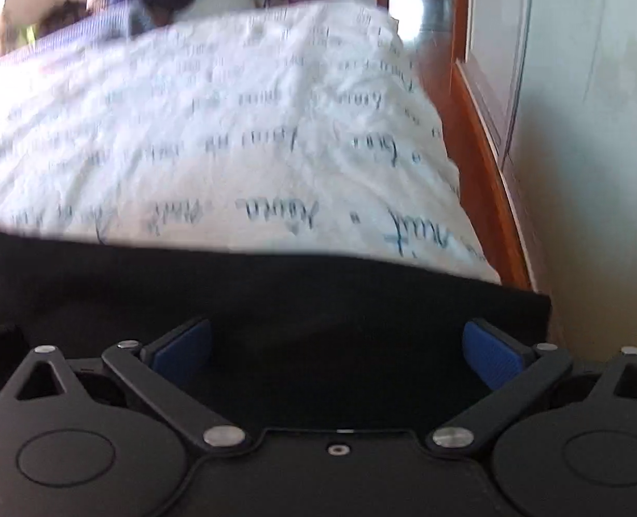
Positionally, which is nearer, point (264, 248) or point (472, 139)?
point (264, 248)

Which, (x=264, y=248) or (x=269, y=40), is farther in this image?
(x=269, y=40)

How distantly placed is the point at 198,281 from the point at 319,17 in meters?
0.442

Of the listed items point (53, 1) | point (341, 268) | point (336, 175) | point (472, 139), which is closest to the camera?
point (341, 268)

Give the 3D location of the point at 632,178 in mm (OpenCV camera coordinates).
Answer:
(344, -83, 312)

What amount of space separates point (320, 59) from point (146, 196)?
201mm

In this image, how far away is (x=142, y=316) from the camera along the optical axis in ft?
0.474

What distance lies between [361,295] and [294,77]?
0.223m

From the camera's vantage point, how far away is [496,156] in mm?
905

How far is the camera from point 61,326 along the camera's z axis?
145 millimetres

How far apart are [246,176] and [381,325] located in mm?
115

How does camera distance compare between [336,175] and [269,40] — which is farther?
[269,40]

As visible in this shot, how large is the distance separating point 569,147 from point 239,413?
58.0 centimetres

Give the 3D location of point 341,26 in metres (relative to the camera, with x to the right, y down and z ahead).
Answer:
(0.024, -0.270, 0.391)

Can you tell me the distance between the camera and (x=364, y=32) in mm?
364

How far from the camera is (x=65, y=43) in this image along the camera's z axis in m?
1.011

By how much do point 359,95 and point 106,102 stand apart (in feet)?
0.948

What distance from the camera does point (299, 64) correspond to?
0.311 metres

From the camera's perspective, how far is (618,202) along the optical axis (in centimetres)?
34.8

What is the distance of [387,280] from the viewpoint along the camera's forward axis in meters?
0.142

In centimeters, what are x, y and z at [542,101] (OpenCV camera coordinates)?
(39.9, -27.8, 56.4)

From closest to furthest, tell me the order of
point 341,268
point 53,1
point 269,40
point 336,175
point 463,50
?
point 341,268
point 336,175
point 269,40
point 463,50
point 53,1

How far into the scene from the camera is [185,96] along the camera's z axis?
31.0cm
